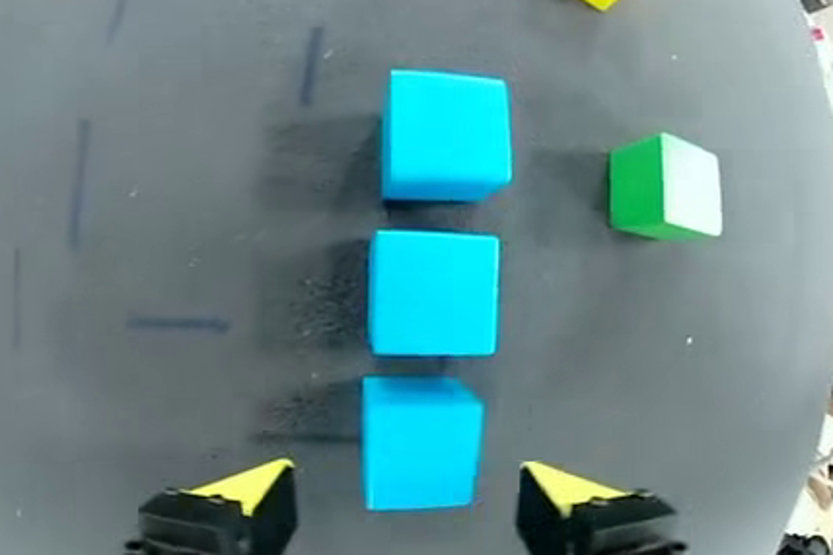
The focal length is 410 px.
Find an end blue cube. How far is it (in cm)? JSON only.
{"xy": [421, 443], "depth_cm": 10.2}
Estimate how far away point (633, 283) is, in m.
0.138
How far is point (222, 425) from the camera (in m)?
0.122
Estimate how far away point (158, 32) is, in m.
0.102
